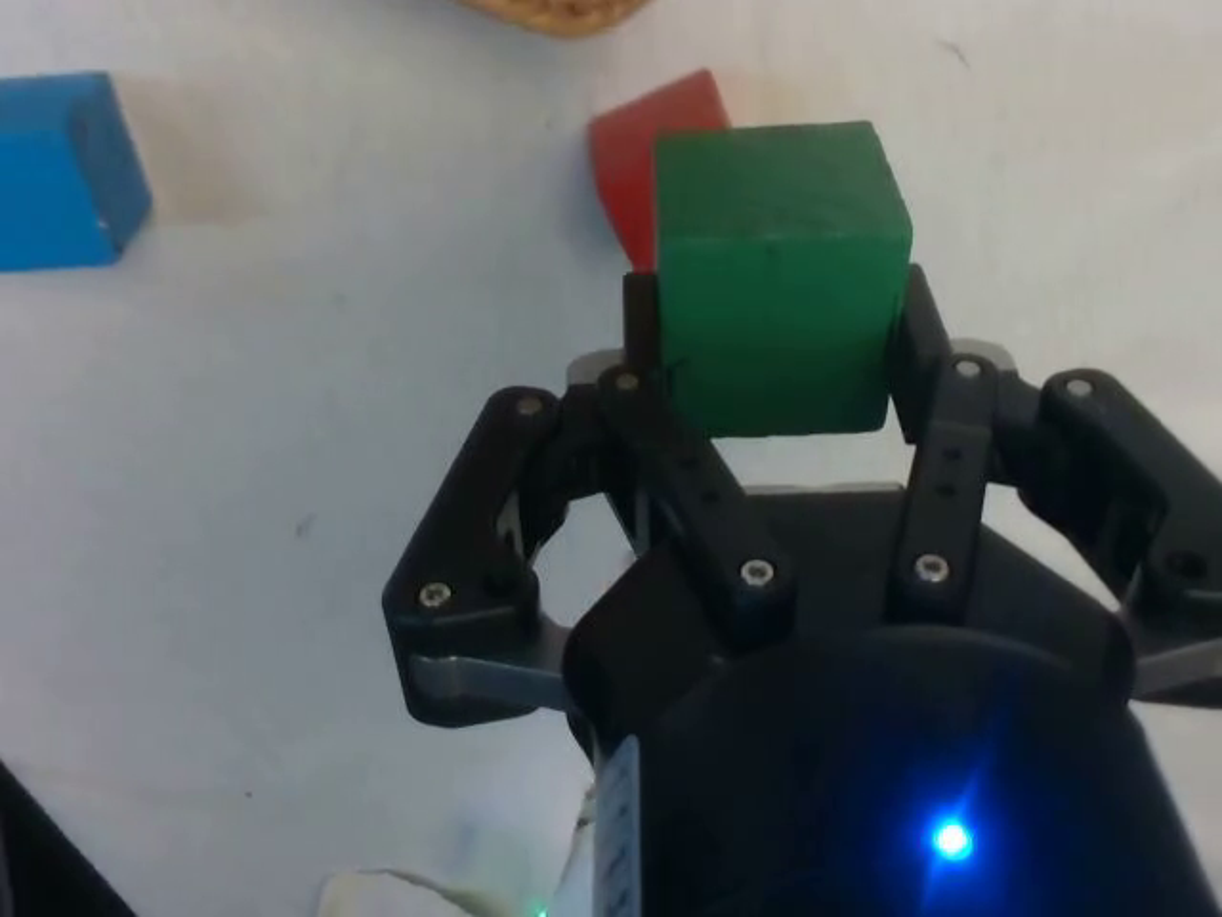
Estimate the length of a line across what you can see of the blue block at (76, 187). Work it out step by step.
True size ≈ 6.6 cm
Opposite edges: (76, 75), (76, 266)
Size in the image = 266 - 75 = 191 px
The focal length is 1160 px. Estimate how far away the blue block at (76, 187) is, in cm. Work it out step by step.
Depth = focal length × true size / size in the image = 1160 × 6.6 / 191 = 40.1 cm
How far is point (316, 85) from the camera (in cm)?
41.7
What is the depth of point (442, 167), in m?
0.44
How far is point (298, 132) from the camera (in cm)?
42.8
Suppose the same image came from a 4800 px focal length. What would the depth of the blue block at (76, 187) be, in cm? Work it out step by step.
Depth = focal length × true size / size in the image = 4800 × 6.6 / 191 = 165.9 cm
